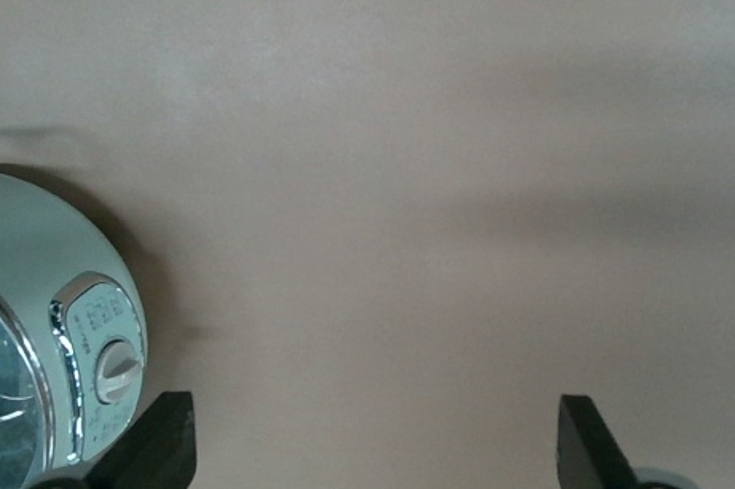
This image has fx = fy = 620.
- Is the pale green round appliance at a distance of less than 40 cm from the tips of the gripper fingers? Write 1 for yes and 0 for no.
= 1
